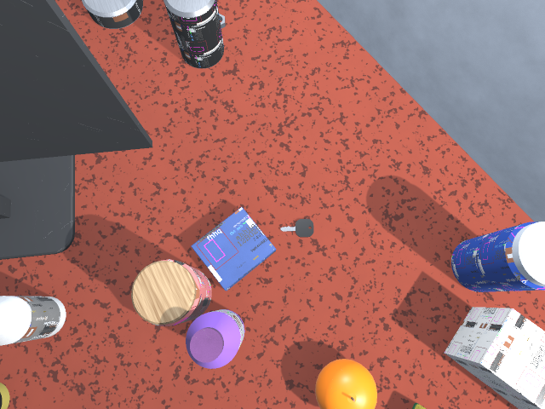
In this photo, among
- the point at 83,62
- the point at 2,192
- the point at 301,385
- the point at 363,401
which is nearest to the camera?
the point at 83,62

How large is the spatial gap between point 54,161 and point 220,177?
0.23m

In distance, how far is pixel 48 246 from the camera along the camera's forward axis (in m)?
0.54

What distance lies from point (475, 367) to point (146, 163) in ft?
1.64

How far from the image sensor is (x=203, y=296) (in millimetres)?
464

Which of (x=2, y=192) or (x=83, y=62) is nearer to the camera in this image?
(x=83, y=62)

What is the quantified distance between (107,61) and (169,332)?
412 mm

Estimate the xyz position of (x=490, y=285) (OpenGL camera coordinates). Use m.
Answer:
(0.260, -0.096, -0.480)

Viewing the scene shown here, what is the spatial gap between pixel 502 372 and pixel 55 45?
0.51 meters

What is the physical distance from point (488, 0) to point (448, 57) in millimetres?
110

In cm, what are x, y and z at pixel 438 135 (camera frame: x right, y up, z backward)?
(24.7, 10.2, -59.9)

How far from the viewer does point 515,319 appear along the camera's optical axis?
45.1 centimetres

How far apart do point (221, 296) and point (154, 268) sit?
0.475 ft

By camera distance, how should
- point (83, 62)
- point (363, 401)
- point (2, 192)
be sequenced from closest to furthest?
point (83, 62) < point (363, 401) < point (2, 192)

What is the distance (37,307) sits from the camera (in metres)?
0.47

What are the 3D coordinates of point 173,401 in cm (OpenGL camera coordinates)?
(-12.5, -24.9, -50.7)

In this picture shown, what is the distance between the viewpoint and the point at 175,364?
0.52 meters

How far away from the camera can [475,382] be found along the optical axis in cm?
52.1

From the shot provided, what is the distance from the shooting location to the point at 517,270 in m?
0.42

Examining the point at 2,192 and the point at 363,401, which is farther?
the point at 2,192

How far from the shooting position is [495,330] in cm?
45.7

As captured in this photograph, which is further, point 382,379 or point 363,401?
point 382,379

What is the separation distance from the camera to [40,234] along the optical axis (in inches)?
21.32
